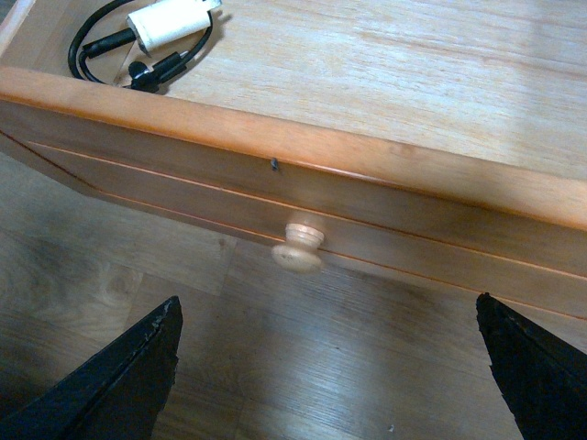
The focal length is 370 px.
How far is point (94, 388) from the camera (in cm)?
6.6
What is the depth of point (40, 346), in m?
0.518
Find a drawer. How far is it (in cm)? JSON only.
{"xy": [384, 160], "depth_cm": 9.9}
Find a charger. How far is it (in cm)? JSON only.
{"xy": [173, 24], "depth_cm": 22.9}
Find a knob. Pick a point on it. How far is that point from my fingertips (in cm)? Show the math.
Where the fingertips would meet: at (322, 306), depth ≈ 10.0 cm
Knob: at (298, 248), depth ≈ 15.7 cm
Forward = object depth − fingertip depth = 15.7 − 10.0 = 5.7 cm
Right of the fingertips ≈ -0.6 cm
Down from the fingertips ≈ -1.2 cm
Straight-line distance = √(forward² + right² + down²) = √(5.7² + (-0.6)² + (-1.2)²) = 5.9 cm
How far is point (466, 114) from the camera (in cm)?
21.5
